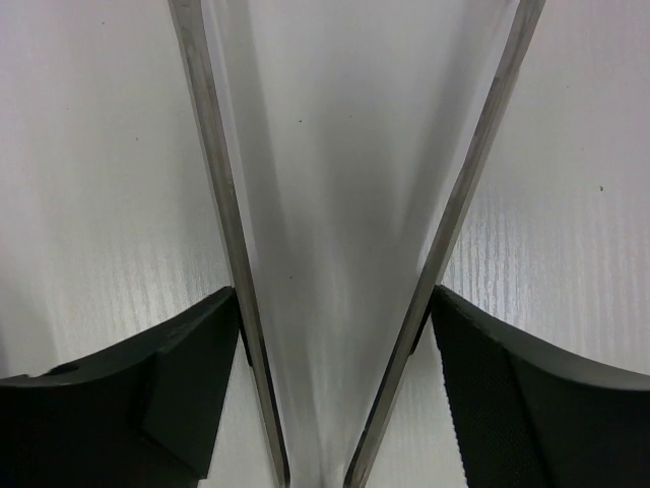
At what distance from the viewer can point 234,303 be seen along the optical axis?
143mm

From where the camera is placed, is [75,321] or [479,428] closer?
[479,428]

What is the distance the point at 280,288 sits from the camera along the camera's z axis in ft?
0.50

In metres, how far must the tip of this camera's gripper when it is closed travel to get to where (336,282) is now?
0.005

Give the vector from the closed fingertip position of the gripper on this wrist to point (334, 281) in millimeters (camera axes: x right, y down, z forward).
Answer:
(1, -5, 2)

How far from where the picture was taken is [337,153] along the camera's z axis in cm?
14.7

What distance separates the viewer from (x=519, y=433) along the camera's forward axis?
0.08 m

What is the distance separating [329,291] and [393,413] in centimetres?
5.5

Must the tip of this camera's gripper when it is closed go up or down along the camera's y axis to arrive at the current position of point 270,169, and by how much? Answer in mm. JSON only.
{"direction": "up", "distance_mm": 47}

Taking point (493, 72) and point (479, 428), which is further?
point (493, 72)

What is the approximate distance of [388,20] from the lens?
142mm

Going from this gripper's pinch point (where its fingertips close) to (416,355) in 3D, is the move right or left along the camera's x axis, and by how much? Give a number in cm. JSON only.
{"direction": "right", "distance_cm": 3.3}

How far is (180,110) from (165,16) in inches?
1.33

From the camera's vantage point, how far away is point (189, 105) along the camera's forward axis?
146 mm

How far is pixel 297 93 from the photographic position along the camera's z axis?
145mm

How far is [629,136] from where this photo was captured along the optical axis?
0.470 feet

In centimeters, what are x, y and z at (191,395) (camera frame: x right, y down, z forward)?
(-3.6, 3.9, 10.2)

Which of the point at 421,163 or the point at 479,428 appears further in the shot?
the point at 421,163

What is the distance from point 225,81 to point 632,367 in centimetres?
18.8

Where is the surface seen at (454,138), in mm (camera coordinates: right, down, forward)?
(46, -39, 145)

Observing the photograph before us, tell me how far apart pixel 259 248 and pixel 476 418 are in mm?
92

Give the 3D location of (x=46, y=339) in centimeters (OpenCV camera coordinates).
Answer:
(-11.3, 3.8, 15.6)

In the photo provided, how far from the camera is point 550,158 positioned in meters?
0.14

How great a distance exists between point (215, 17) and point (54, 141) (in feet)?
0.25

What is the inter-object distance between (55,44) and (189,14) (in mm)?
51
